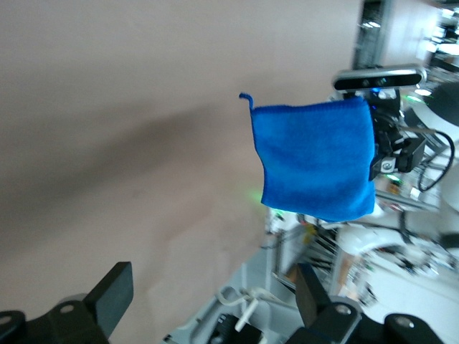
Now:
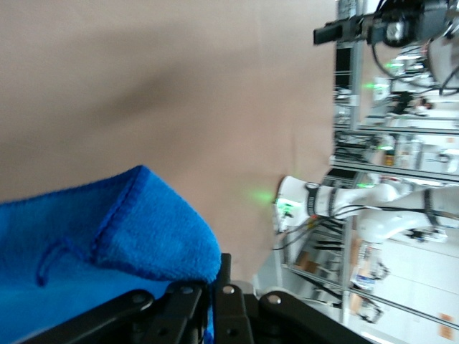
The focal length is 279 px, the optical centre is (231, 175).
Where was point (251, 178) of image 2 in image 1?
[251, 179]
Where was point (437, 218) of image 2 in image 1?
[410, 237]
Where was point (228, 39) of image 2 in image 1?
[249, 56]
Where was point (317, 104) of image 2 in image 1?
hidden
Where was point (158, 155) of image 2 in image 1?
[174, 142]
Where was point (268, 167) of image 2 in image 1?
hidden
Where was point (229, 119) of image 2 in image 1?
[239, 123]
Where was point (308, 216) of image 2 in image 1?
[297, 222]
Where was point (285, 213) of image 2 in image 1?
[278, 216]
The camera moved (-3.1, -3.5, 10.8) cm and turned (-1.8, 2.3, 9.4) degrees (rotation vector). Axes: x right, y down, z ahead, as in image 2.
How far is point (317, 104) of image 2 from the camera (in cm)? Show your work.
In image 1: hidden, so can't triangulate
Depth by eye: about 125.7 cm
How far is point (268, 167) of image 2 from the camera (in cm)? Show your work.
In image 1: hidden, so can't triangulate
Depth by eye: about 94.5 cm
